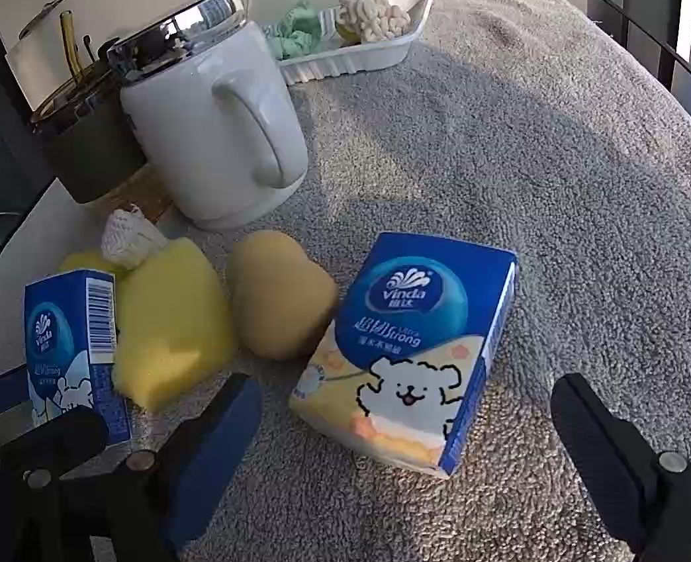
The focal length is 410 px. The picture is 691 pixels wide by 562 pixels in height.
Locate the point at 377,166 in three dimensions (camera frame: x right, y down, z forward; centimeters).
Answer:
(1.7, -6.5, 22.4)

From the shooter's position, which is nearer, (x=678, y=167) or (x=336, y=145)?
(x=678, y=167)

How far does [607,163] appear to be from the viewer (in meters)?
0.18

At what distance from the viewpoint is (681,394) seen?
0.326 ft

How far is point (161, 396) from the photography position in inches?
6.19

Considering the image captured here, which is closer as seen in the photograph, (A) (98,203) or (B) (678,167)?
(B) (678,167)

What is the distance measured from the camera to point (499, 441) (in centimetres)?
11.5

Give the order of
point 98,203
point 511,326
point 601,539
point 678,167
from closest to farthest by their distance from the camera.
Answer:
point 601,539, point 511,326, point 678,167, point 98,203

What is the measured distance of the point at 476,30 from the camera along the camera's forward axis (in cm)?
34.1

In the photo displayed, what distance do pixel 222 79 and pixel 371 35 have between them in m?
0.21

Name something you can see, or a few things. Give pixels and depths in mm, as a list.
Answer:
- white tray (366, 56): 302 mm
- grey towel (568, 219): 162 mm
- tan pear-shaped sponge (280, 302): 138 mm

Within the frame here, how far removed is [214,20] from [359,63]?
185 mm

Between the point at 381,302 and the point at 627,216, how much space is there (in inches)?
4.90

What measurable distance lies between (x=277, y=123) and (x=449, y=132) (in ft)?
0.38

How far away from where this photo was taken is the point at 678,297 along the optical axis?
0.396 ft

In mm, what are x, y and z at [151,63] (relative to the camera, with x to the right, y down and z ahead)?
(-94, -98, 155)

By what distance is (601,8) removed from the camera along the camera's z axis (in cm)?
41.8

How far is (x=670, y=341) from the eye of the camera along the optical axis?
11.1cm
